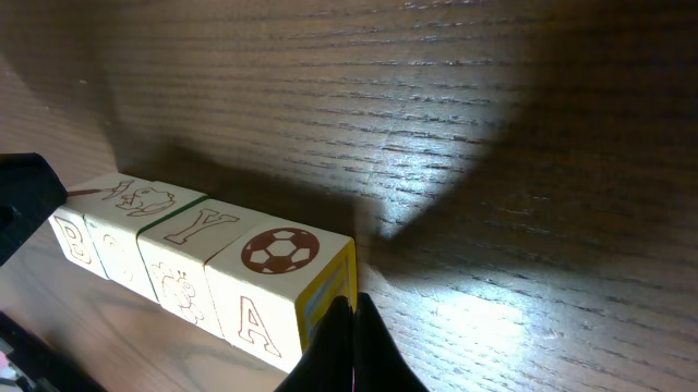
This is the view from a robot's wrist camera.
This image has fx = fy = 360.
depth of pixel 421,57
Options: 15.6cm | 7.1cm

7.1cm

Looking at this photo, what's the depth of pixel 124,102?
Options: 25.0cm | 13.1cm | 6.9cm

13.1cm

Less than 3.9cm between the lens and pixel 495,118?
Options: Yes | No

No

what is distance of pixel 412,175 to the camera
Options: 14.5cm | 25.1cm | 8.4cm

8.4cm

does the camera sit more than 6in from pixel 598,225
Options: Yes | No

No

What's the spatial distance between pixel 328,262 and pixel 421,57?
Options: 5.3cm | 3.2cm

5.3cm

